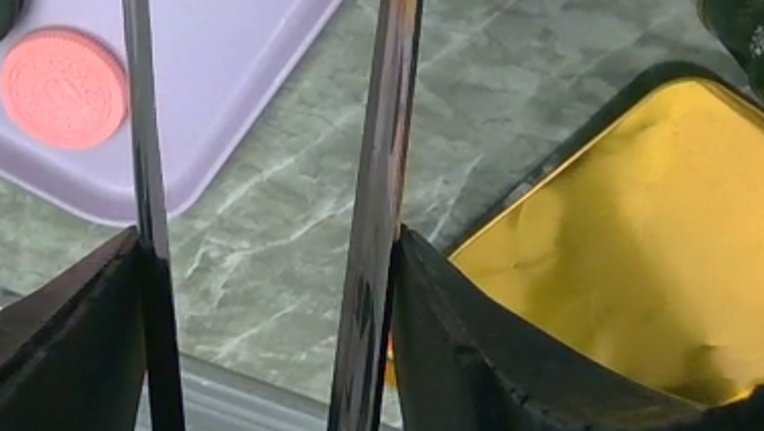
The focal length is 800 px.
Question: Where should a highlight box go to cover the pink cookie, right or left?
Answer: left

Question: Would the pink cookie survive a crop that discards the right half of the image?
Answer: yes

